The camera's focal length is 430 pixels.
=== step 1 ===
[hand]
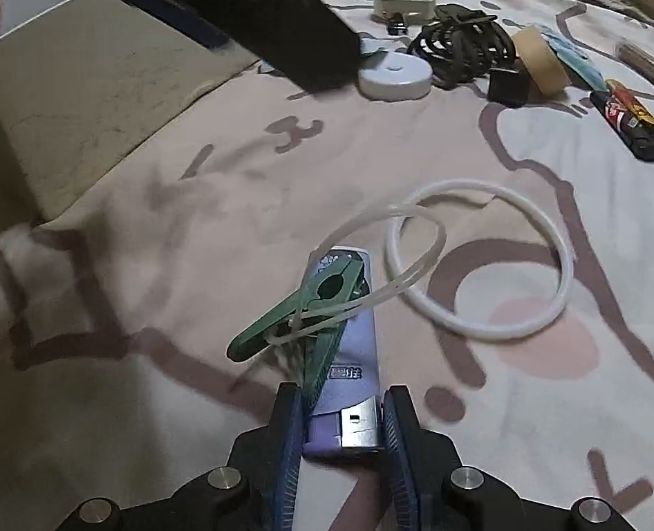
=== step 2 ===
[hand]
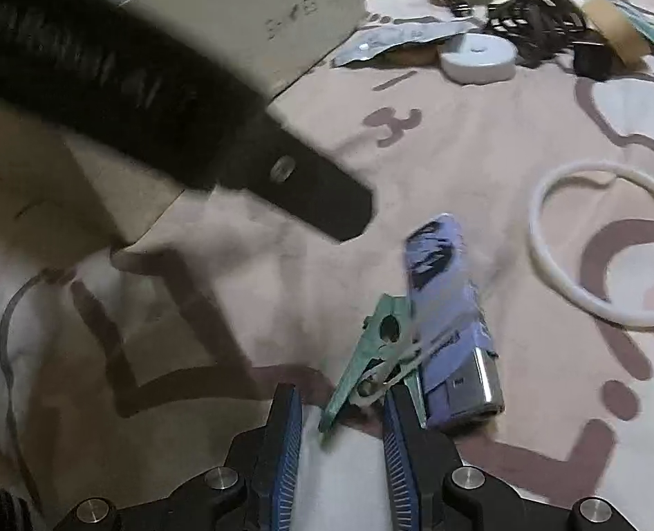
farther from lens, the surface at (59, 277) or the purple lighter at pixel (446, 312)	surface at (59, 277)
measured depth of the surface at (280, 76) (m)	0.278
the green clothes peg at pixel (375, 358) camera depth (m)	0.126
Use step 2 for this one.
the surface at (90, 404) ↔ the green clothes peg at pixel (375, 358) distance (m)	0.112
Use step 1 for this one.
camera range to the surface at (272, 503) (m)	0.072
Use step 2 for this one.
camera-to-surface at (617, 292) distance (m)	0.128
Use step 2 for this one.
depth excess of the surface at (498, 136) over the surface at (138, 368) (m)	0.048
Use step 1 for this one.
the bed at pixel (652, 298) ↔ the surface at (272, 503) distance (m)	0.180
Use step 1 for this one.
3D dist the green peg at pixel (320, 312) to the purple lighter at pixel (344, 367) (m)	0.018
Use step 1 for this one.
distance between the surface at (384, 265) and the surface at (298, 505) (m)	0.098
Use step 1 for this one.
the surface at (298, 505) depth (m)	0.108
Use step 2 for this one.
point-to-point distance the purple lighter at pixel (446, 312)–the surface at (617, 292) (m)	0.068
